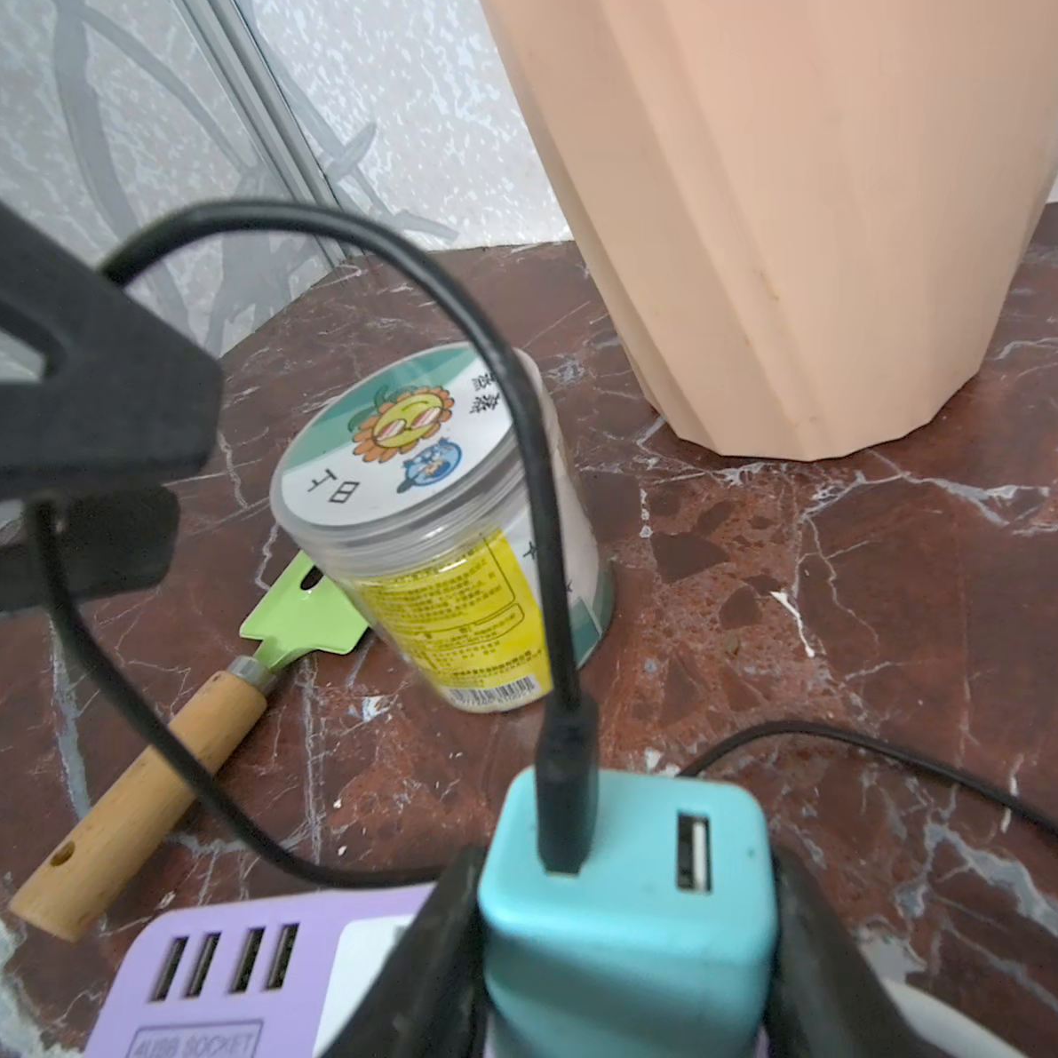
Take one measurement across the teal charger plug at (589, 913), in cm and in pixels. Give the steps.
Real size ≈ 3.8 cm
Edge pixels: (481, 913), (775, 913)
Size in pixels = 775 − 481 = 294 px
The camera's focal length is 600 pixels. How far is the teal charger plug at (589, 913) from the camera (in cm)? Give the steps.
Distance from the camera = focal length × real size / size in pixels = 600 × 3.8 / 294 = 7.8 cm
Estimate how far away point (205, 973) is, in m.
0.14
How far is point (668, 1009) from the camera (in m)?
0.08
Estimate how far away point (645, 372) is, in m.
0.25
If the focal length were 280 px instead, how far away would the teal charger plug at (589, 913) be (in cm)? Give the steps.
Distance from the camera = focal length × real size / size in pixels = 280 × 3.8 / 294 = 3.6 cm
